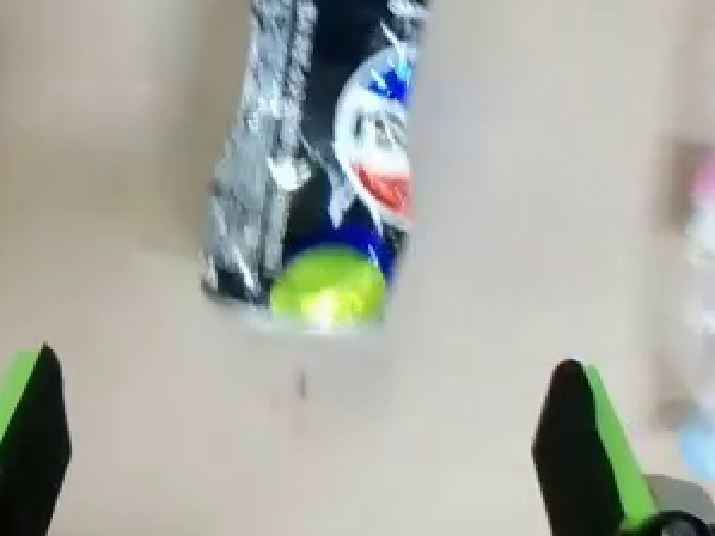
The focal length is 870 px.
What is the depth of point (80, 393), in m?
0.260
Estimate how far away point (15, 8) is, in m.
0.238
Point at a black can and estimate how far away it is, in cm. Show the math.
Location: (309, 218)
Edge pixels: (245, 88), (406, 107)
Size in pixels = √((406 - 245)² + (107 - 88)²) = 162 px
Real size ≈ 4.1 cm
Distance from the camera = focal length · real size / size in pixels = 870 · 4.1 / 162 = 22.0 cm
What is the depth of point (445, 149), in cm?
27.0
